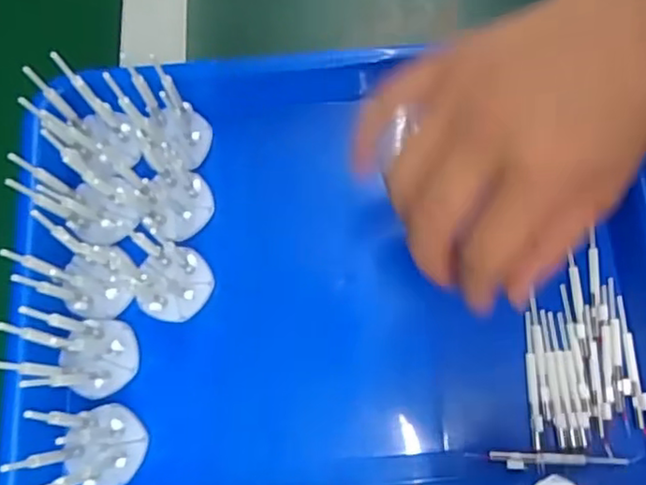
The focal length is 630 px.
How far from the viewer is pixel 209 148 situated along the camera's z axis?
0.359 m

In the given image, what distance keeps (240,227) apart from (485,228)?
157mm

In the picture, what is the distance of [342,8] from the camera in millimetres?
390

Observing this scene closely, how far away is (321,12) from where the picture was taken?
15.46 inches

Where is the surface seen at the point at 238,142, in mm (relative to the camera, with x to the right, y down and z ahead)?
(-47, -57, 360)

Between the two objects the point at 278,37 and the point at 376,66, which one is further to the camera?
the point at 278,37

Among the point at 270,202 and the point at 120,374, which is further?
the point at 270,202

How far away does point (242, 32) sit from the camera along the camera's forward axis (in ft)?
1.305

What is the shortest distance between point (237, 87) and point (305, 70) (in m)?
0.039

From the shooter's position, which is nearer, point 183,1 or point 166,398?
point 166,398

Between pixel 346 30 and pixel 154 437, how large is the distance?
0.259 m

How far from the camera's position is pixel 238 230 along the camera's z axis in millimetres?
357

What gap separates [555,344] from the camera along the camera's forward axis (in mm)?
319

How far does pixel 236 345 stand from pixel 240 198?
0.269 ft

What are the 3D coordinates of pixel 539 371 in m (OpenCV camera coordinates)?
(0.111, 0.066, 0.314)

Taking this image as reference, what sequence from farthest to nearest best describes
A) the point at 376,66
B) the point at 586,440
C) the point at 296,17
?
the point at 296,17 > the point at 376,66 > the point at 586,440

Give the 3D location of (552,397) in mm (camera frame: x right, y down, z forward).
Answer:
(116, 78, 309)

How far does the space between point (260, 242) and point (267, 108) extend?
76 mm

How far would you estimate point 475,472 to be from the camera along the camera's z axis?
30.8cm

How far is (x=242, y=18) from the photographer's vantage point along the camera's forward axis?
397 mm

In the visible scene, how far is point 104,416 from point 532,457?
0.700 ft

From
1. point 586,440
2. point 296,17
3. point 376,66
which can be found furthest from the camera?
point 296,17

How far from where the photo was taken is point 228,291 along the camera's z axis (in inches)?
13.84
